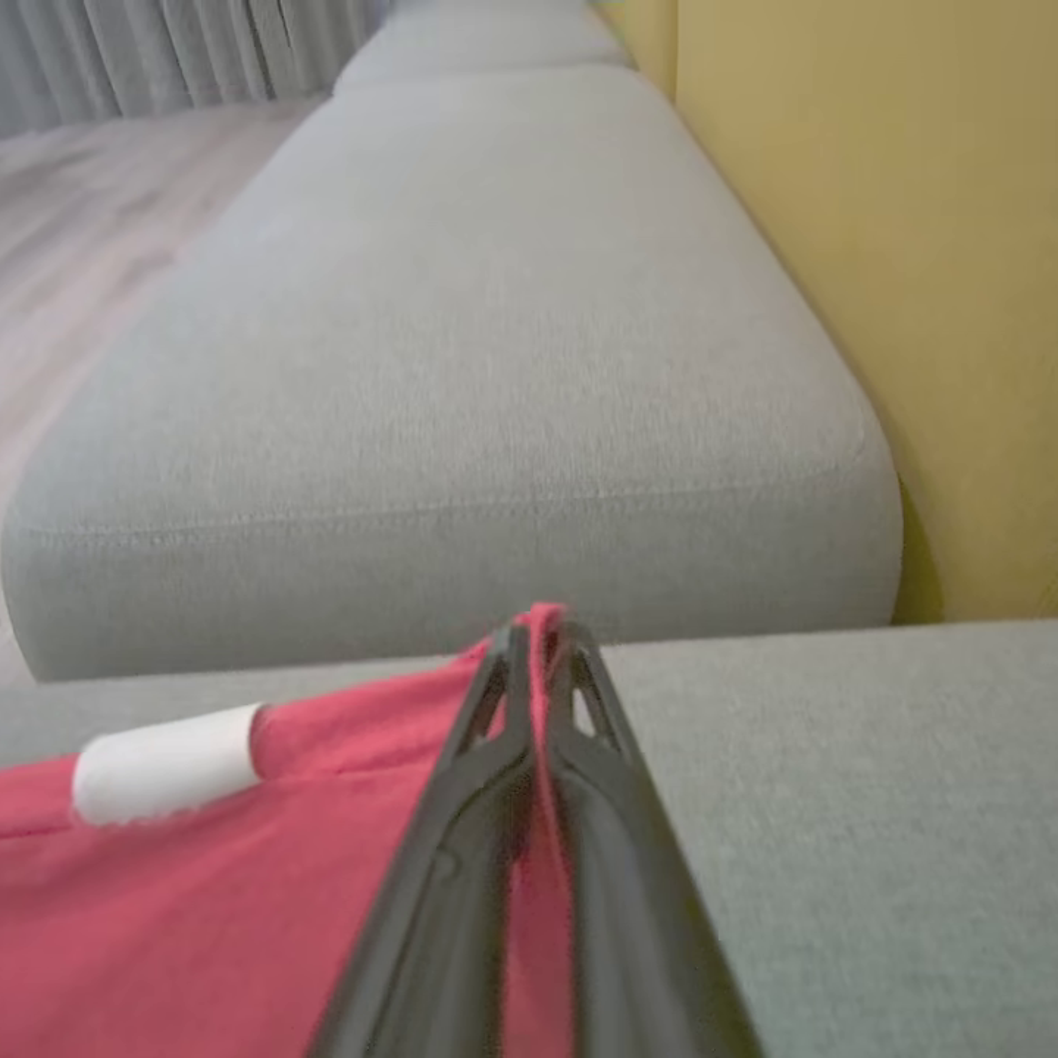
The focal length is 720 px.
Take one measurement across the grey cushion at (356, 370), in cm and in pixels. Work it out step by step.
Actual span ≈ 49.7 cm
Opposite edges: (83, 389), (826, 339)
Span in the image = √((826 - 83)² + (389 - 339)²) = 745 px
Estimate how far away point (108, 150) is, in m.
2.52
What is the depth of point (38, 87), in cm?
281.9
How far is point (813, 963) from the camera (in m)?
0.18
